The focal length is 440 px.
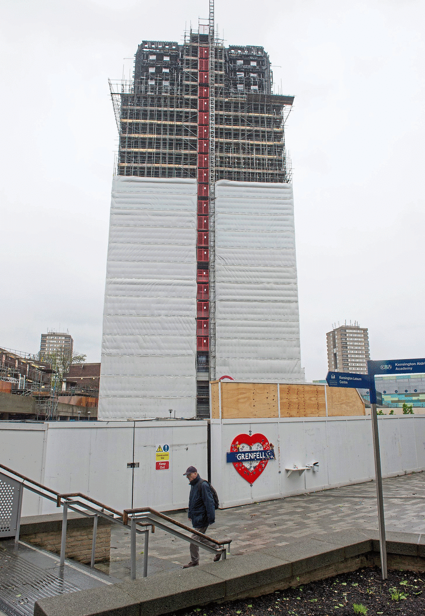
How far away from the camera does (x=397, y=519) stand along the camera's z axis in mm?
9891

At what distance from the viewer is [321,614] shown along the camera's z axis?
14.8 feet

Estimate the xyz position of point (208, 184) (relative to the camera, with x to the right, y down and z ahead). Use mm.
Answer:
(-346, -11413, 40469)

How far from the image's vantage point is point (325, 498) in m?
12.6

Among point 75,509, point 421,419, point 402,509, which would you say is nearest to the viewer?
point 75,509

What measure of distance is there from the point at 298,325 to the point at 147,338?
12.4 meters

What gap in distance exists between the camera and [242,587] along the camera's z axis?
4703 millimetres

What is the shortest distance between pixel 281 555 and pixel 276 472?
7841mm

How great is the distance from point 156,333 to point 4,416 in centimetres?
1326

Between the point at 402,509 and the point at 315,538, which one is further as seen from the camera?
the point at 402,509

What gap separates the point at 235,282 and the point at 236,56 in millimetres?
29312

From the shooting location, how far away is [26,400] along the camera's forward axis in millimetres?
36000

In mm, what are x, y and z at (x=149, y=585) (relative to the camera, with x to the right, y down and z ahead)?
(-630, 2790, 4418)

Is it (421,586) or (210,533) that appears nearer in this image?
(421,586)

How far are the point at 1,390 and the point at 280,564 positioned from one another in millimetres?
36572

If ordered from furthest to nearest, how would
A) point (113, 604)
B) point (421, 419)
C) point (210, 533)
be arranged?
point (421, 419), point (210, 533), point (113, 604)

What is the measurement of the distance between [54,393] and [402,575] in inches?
1660

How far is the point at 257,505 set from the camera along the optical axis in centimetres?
1190

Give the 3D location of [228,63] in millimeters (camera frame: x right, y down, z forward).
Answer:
(1787, -27067, 48594)

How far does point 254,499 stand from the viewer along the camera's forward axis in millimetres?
12219

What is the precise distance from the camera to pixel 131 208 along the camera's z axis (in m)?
37.0

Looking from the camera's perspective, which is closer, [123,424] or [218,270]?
[123,424]

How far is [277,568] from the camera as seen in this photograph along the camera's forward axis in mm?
4977
